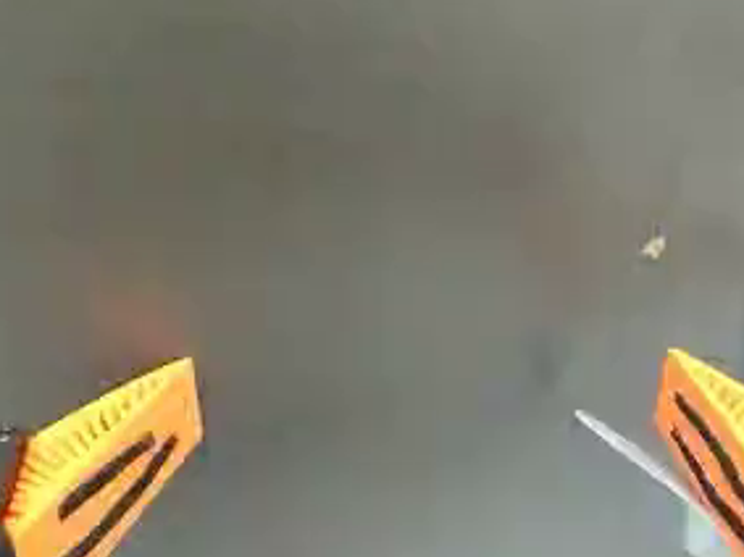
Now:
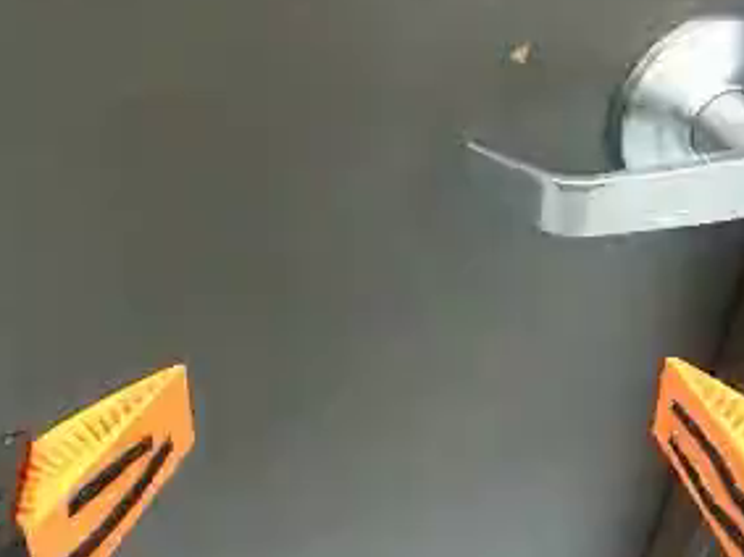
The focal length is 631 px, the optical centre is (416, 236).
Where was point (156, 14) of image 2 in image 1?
[157, 227]
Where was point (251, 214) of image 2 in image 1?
[282, 457]
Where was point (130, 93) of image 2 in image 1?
[117, 327]
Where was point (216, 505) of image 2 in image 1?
out of view
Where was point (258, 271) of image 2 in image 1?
[289, 520]
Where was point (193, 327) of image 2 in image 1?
out of view
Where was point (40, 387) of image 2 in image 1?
out of view
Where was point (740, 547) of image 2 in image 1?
on the gripper
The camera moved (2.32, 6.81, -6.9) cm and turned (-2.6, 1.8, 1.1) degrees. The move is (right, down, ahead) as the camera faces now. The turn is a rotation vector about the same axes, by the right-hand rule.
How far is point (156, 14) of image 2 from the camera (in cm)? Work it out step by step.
Match in image 1: (157, 227)
Lens distortion: small
With the camera's turn undone = (157, 227) rotated by (2.6, -1.8, -1.1) degrees = (133, 203)
Parallax in y = 203 - 14 = 189 px
Pixels from centre = 203 - 236 = -33 px
Depth = (focal length * move down - pixels from centre * move ahead) / parallax = (631 * 6.81 - (-33) * (-6.9)) / 189 = (4297.11 - 227.7) / 189 = 4069.41 / 189 = 21.5 cm
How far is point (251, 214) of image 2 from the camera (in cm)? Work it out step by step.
Match in image 1: (282, 457)
Lens distortion: small
With the camera's turn undone = (282, 457) rotated by (2.6, -1.8, -1.1) degrees = (267, 429)
Parallax in y = 429 - 214 = 215 px
Pixels from centre = 429 - 236 = 193 px
Depth = (focal length * move down - pixels from centre * move ahead) / parallax = (631 * 6.81 - 193 * (-6.9)) / 215 = (4297.11 - (-1331.7)) / 215 = 5628.81 / 215 = 26.2 cm
